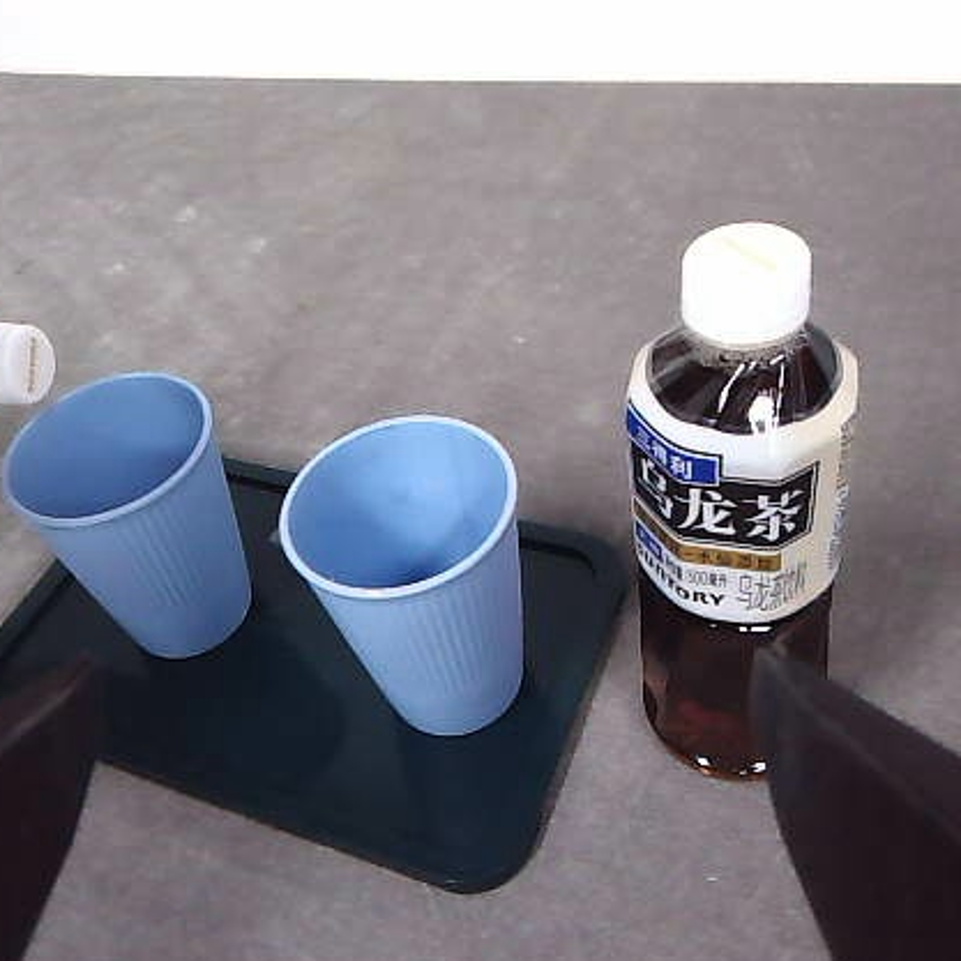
Q1. Would pushing the blue cup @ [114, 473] toward the bottle @ [743, 399] send it rightward in this image?
A1. yes

Q2. Would an on-camera flash light the bottle @ [743, 399] more strongly than the blue cup?
A2. yes

Q3. Drawing a vertical line through the blue cup, how many of the bottle @ [743, 399] and the blue cup lie strictly to its left in the picture: none or one?
A3. none

Q4. Does dragging the dark tray @ [273, 727] rightward take it away from the middle of the image?
A4. no

